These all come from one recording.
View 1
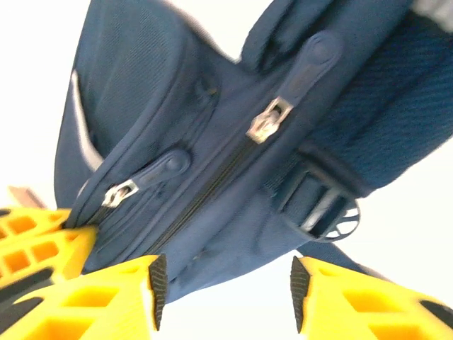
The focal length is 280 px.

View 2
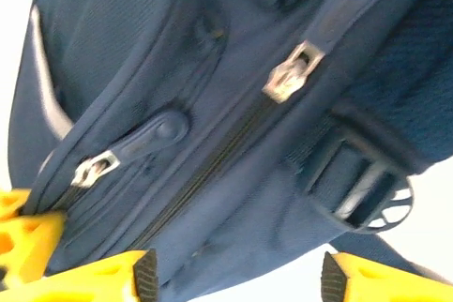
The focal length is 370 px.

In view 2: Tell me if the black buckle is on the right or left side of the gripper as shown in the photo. Right
